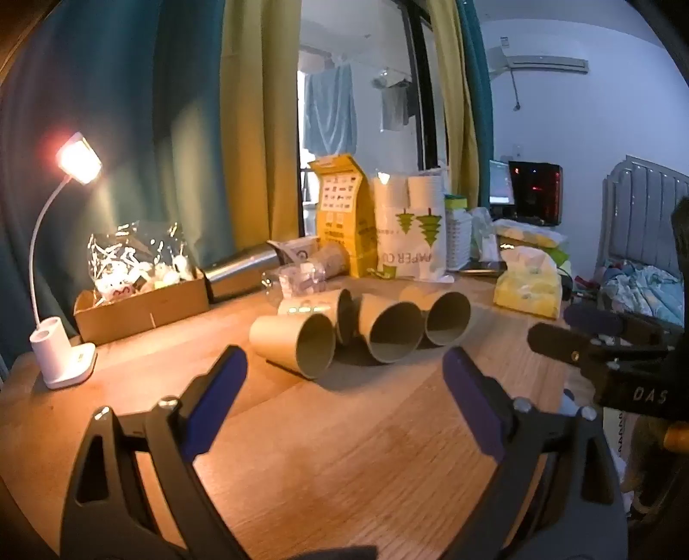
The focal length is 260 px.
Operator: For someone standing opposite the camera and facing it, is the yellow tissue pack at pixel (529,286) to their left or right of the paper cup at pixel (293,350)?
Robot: left
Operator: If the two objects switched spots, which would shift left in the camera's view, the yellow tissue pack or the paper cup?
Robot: the yellow tissue pack
